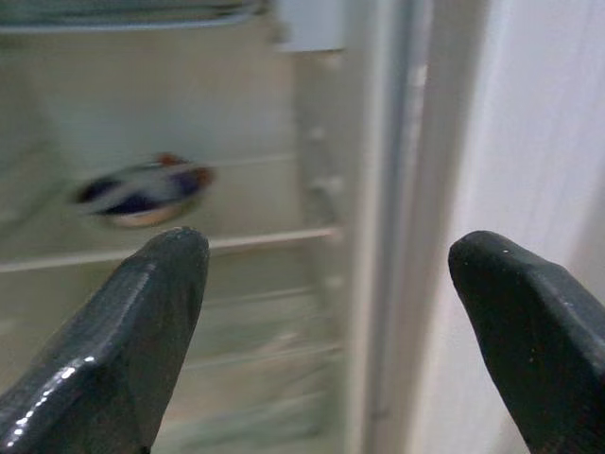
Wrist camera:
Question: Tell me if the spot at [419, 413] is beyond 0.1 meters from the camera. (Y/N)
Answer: Y

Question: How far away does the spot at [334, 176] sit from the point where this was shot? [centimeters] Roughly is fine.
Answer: 31 centimeters

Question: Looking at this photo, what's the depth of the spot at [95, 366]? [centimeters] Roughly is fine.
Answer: 6 centimeters

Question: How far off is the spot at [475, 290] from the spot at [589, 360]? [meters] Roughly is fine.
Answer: 0.03 meters

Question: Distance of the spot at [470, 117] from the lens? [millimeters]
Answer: 170 millimeters

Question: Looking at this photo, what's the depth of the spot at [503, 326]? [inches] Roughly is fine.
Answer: 3 inches

